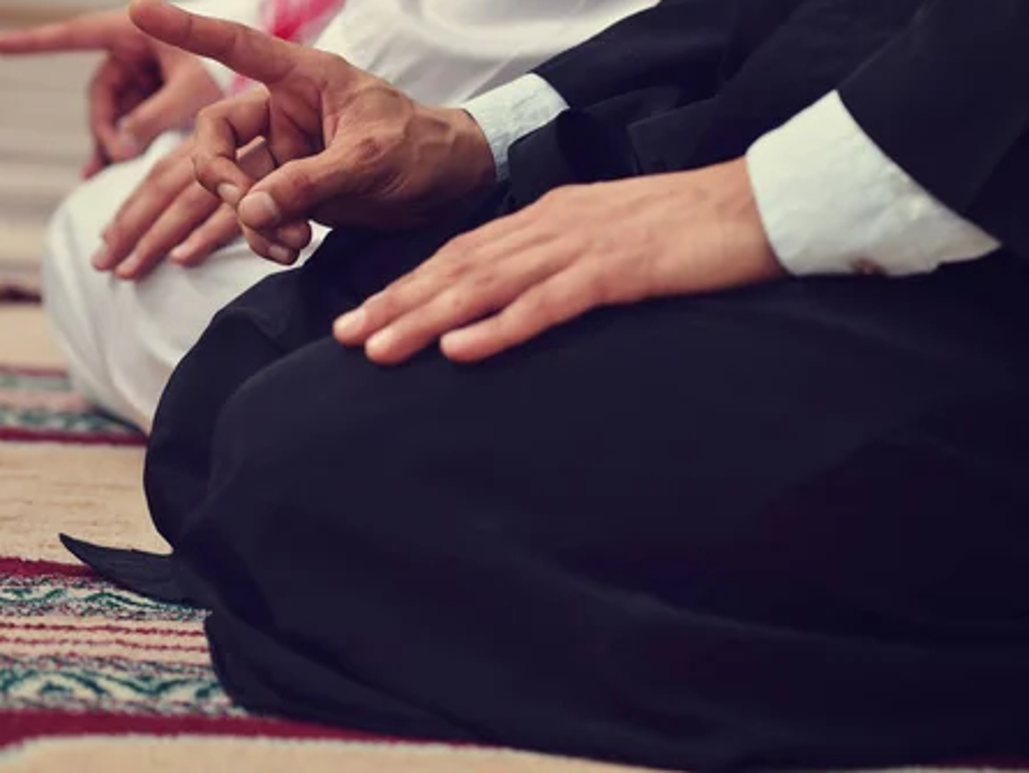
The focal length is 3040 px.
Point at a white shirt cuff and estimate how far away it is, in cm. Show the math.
Pixel: (850, 201)
Opposite edges: (750, 148), (972, 259)
Size in the image = √((972 - 750)² + (259 - 148)²) = 248 px
True size ≈ 9.5 cm
Depth = focal length × true size / size in the image = 3040 × 9.5 / 248 = 116.5 cm
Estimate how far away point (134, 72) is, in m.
1.736
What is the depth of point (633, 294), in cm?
118.2
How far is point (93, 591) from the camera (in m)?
1.315
